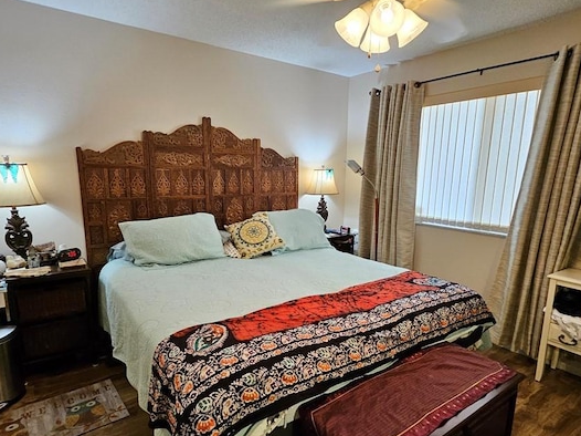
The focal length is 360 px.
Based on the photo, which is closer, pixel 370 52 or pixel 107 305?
pixel 370 52

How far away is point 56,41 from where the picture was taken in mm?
2622

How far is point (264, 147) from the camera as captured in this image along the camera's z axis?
365cm

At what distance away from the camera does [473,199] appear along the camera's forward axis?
314 cm

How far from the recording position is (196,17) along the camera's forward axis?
8.65 ft

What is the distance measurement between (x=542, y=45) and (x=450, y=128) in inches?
34.6

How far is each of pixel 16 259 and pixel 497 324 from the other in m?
3.56

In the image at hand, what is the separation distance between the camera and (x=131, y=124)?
2949 millimetres

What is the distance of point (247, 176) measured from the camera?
350 centimetres

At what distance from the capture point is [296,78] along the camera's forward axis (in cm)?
378

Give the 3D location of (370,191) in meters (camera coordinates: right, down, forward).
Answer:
(0.87, -0.27, 3.85)

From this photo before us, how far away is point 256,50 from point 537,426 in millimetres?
3482

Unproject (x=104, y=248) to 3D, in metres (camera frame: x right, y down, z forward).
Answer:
(-1.47, 0.24, 2.86)

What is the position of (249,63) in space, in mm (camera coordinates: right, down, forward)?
(-386, -1446, 3457)

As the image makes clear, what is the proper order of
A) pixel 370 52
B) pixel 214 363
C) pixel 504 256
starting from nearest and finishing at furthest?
pixel 214 363 → pixel 370 52 → pixel 504 256

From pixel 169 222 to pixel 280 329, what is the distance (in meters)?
1.55

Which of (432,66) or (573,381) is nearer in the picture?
(573,381)

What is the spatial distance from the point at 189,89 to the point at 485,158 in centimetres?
261

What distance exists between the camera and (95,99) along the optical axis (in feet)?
9.16

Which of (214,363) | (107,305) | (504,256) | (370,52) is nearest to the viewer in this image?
(214,363)

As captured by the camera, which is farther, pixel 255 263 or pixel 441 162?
pixel 441 162

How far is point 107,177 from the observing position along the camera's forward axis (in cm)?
286

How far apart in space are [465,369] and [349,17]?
5.90 feet
